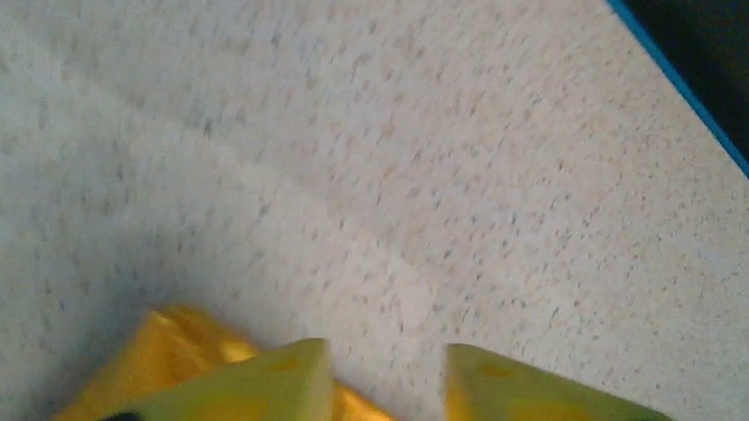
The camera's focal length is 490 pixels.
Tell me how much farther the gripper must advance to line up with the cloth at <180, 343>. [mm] 57 mm
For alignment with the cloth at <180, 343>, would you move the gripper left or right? left
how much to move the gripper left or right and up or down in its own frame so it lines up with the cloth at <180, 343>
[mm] left: 71 mm; down: 51 mm
